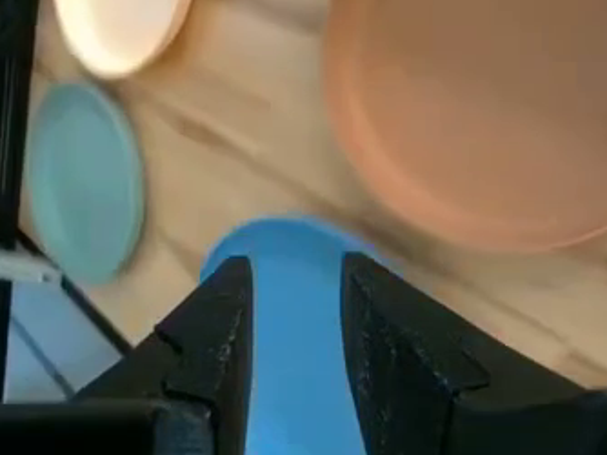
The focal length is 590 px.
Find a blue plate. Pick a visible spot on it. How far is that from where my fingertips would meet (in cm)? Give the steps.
Where the fingertips would meet: at (298, 279), depth ≈ 10.9 cm
Blue plate: at (86, 170), depth ≈ 56.2 cm
Forward = object depth − fingertip depth = 56.2 − 10.9 = 45.3 cm
Right of the fingertips ≈ -15.8 cm
Down from the fingertips ≈ -2.6 cm
Distance = √(forward² + right² + down²) = √(45.3² + (-15.8)² + (-2.6)²) = 48.0 cm
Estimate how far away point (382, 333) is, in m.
0.080
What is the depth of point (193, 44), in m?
0.437
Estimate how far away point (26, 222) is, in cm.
67.7
